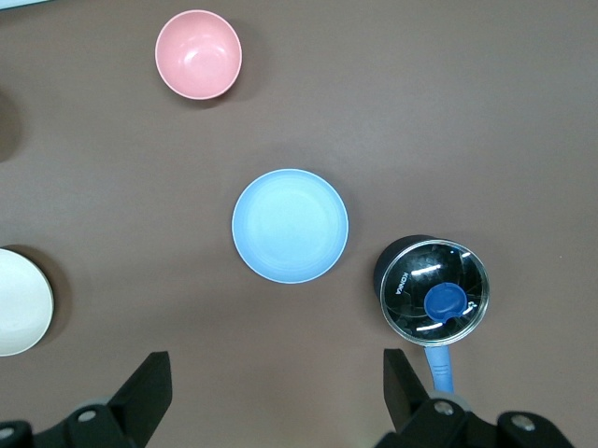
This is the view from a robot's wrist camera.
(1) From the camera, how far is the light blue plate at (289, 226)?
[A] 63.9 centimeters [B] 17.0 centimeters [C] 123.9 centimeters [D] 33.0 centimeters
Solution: A
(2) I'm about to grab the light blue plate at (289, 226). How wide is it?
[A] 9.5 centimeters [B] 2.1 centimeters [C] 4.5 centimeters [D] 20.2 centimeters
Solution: D
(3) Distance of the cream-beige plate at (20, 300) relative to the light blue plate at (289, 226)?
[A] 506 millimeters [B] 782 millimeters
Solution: A
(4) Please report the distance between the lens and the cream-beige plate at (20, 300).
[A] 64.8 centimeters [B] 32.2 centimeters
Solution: A
